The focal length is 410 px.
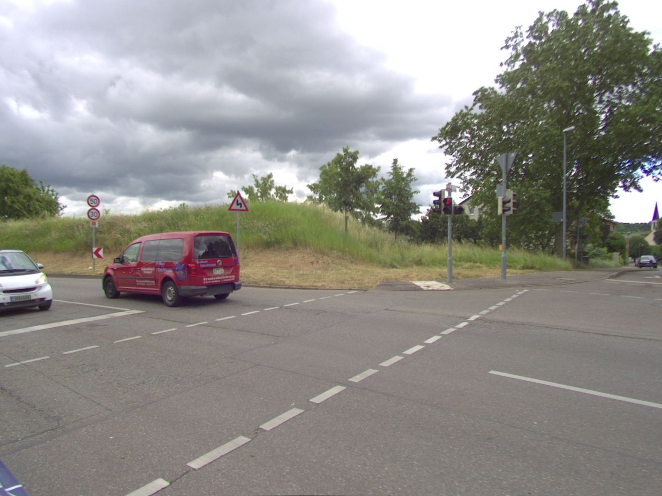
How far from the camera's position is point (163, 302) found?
10.5m

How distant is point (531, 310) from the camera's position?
28.7 feet

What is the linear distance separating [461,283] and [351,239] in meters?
6.92

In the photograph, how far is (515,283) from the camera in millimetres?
13982

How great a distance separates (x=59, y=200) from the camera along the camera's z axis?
44.1 metres

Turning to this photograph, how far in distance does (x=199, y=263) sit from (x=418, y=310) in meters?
4.92

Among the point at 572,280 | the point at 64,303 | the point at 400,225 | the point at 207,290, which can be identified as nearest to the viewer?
the point at 207,290

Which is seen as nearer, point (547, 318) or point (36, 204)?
point (547, 318)

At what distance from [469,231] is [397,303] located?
40587mm

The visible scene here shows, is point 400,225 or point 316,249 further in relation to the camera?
point 400,225

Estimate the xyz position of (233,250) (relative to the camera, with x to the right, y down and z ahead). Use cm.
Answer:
(-235, 7, 982)

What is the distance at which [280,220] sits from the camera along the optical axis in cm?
2030

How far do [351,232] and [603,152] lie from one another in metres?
17.8

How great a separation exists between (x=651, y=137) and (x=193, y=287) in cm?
2765

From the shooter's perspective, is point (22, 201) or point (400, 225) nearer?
point (400, 225)

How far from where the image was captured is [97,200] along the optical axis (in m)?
19.3

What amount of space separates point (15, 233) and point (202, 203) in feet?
44.6

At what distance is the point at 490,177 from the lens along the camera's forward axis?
30601mm

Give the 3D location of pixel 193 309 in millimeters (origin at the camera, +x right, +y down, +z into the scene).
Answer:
(-3136, 1358, 9238)

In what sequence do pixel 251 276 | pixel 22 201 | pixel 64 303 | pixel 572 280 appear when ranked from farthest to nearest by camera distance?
pixel 22 201 > pixel 572 280 > pixel 64 303 > pixel 251 276

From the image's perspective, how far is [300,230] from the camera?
1898 cm

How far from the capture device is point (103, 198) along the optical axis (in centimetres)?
1926

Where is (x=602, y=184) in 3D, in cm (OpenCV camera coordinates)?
(1883, -431, 2988)
